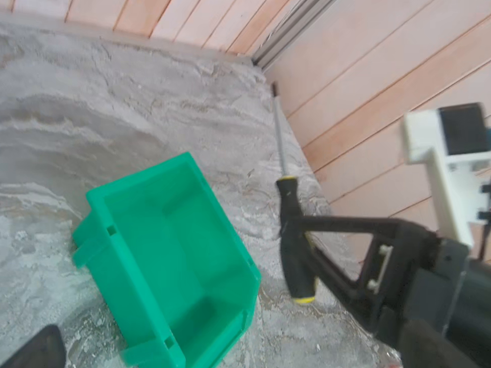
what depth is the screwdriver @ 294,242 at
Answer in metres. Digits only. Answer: 0.229
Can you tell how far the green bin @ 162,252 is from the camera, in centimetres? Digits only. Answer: 36.7
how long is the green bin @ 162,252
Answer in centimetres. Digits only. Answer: 18.1
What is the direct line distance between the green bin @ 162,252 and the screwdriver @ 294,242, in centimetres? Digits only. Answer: 18.7
